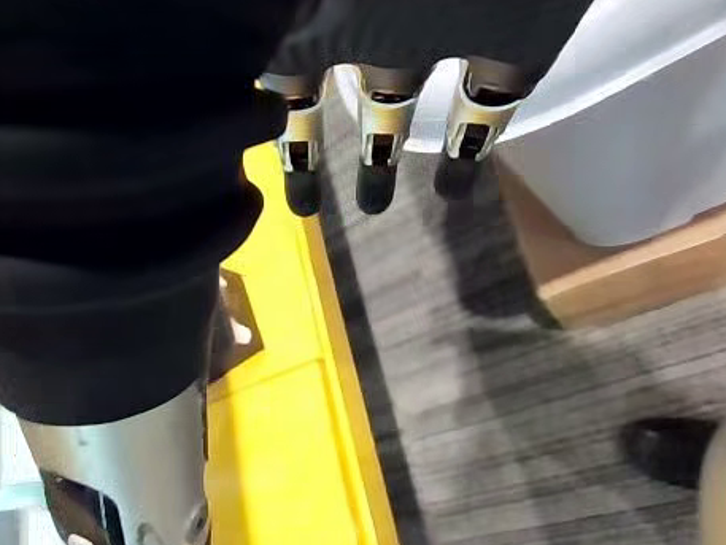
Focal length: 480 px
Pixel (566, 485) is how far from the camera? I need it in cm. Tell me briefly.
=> The camera is 55.6 cm from pixel (566, 485).
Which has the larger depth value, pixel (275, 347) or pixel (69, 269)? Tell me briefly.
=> Pixel (275, 347) is deeper.
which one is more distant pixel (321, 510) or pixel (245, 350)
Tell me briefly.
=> That would be pixel (245, 350).
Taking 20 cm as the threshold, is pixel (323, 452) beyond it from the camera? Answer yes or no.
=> yes
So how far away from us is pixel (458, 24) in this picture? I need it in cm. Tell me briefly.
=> Around 7.2 cm.
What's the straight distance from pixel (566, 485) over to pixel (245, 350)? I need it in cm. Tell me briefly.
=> I get 39.2 cm.
